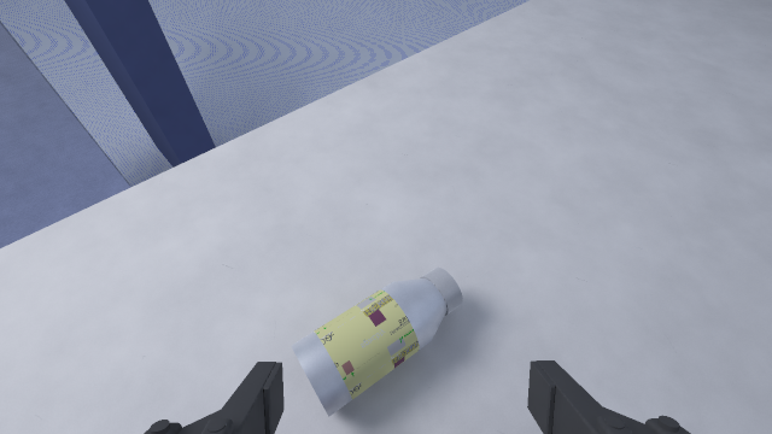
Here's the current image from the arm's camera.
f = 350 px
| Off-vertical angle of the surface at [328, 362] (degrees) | 79 |
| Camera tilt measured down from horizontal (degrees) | 52 |
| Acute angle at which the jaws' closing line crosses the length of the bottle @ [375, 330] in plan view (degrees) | 35 |
